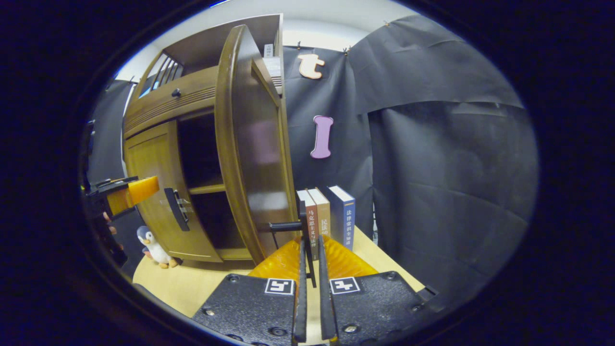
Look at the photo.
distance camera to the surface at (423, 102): 42.9 centimetres.
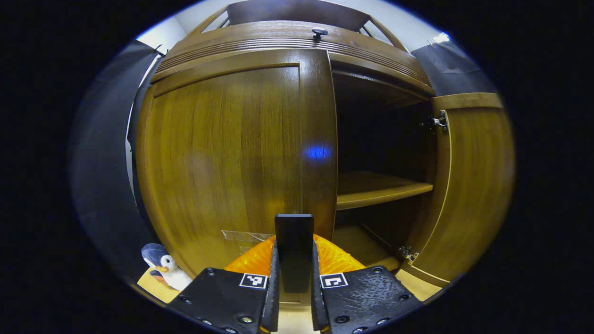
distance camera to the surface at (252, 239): 15.2 centimetres.
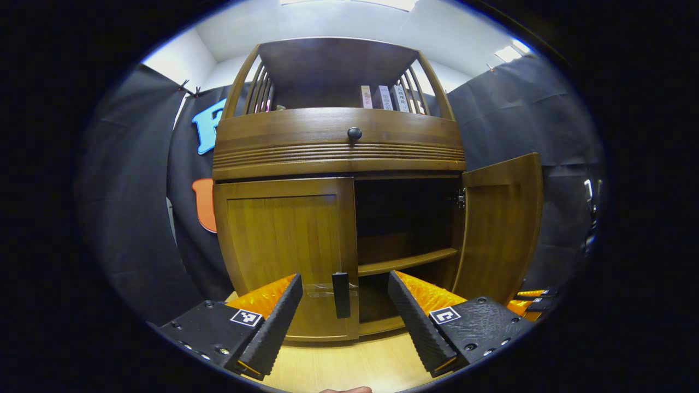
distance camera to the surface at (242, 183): 24.9 centimetres.
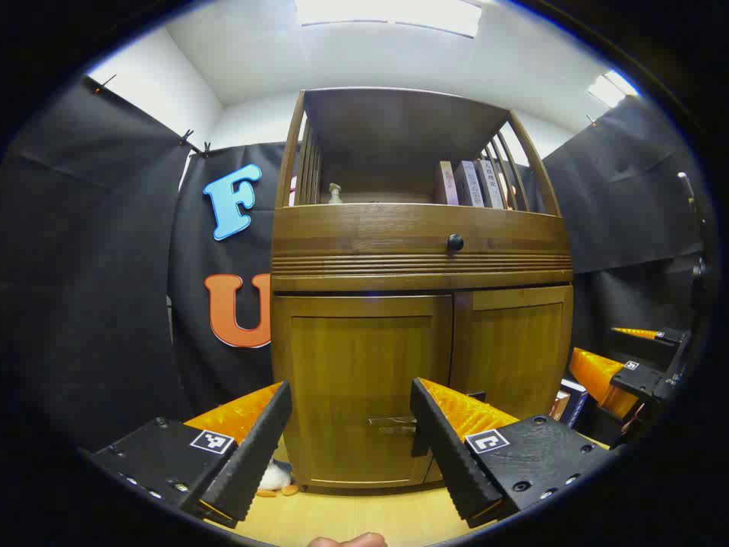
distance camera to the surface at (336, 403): 30.5 centimetres.
